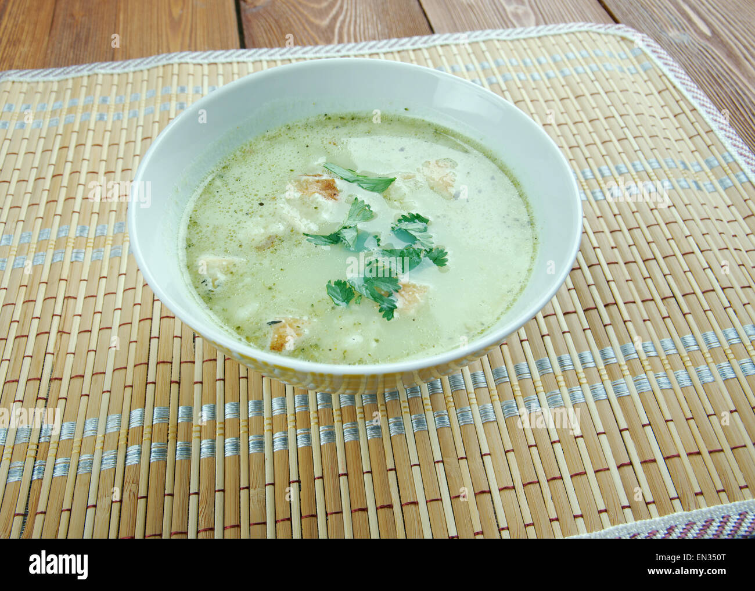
Measured in 3D, the distance from the crouton at (316, 186) to the green herb garnish at (381, 258) is 4.0 centimetres.
Going straight from the surface at (68, 53) to the parsley leaf at (361, 178) covers 18.8 centimetres.
The parsley leaf at (361, 178) appears at a camera distance of 27.1 centimetres.
The z-distance from the camera to the green herb garnish at (381, 258) is 24.8 centimetres.
In camera coordinates, the surface at (68, 53) has a depth of 36.4 centimetres.
Measured point to point, the surface at (392, 258) and the surface at (710, 47) are 23.1 centimetres apart.
